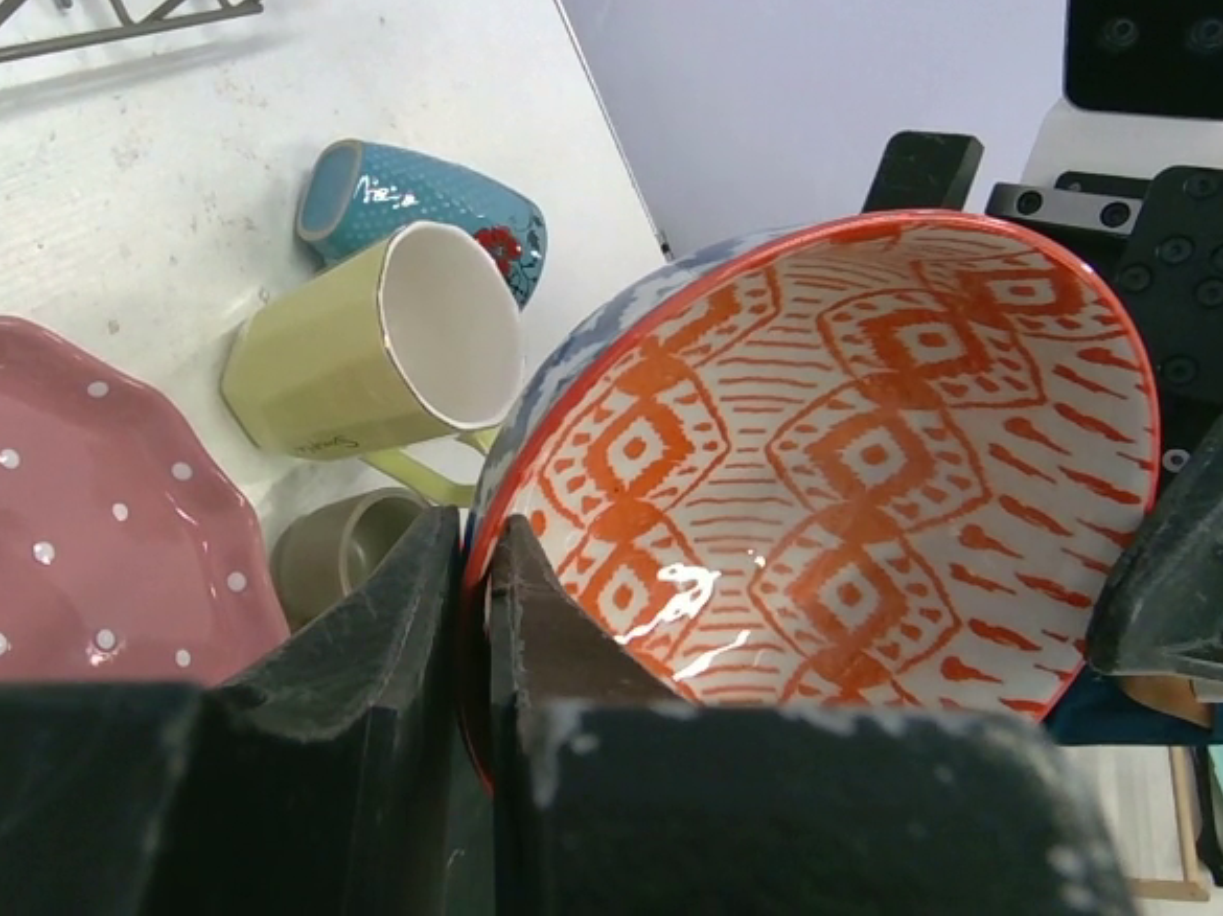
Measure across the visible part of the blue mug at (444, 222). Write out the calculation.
Physical size ≈ 11.9 cm
Edge pixels: (303, 193), (544, 243)
Size in pixels = √((544 − 303)² + (243 − 193)²) = 246 px
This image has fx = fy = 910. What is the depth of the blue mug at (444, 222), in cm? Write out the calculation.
Distance = focal length × physical size ÷ size in pixels = 910 × 11.9 ÷ 246 = 44.0 cm
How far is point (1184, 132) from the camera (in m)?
0.216
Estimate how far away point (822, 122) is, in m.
0.716
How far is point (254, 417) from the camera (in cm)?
37.7
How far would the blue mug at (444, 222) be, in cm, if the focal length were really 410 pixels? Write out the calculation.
Distance = focal length × physical size ÷ size in pixels = 410 × 11.9 ÷ 246 = 19.8 cm
